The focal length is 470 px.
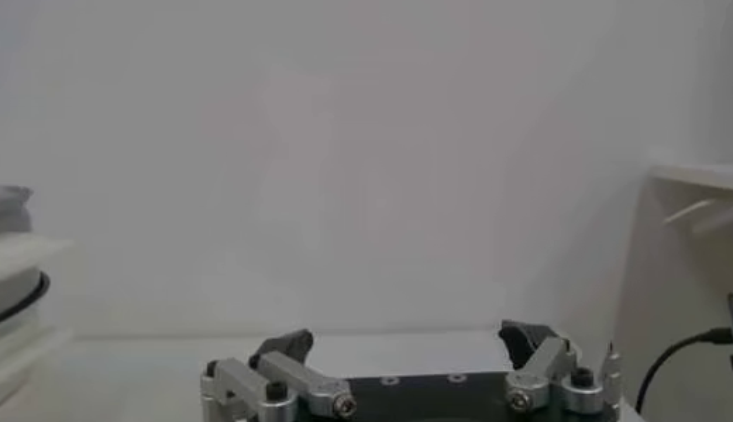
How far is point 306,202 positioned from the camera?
58.7 centimetres

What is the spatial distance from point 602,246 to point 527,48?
10.60 inches

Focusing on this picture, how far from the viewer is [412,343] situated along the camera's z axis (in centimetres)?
58.4

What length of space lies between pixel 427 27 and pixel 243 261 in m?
0.366

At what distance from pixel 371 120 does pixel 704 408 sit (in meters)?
0.538

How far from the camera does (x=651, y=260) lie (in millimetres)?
594

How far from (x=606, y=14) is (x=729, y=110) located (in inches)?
7.87

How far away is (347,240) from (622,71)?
0.393 metres

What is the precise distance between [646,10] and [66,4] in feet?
2.215

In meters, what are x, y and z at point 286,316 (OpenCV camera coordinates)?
(-0.106, 0.141, 0.617)

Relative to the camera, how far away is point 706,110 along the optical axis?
1.834 ft

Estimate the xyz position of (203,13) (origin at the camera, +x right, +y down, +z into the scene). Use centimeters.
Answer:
(-18.8, -22.8, 54.9)

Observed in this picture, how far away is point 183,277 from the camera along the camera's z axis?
61.1cm

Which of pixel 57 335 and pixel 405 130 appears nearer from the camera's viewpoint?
pixel 57 335

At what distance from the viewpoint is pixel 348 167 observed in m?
0.577

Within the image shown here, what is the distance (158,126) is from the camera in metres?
0.575

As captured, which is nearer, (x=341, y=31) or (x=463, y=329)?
(x=341, y=31)

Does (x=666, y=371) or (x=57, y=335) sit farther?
(x=666, y=371)

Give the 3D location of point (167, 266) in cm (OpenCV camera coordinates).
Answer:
(-25.9, 7.2, 60.8)

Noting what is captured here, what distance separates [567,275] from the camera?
0.602 m

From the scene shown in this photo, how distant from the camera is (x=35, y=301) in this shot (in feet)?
1.094
